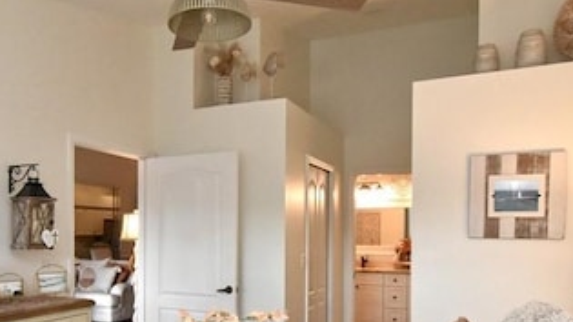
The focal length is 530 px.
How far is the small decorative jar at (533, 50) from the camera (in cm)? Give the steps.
Edge pixels: (530, 29), (530, 66)
Physical span ~ 23.5 cm
Span in pixels = 66 - 29 = 37 px
Distance = focal length * physical span / span in pixels = 530 * 23.5 / 37 = 336.6 cm
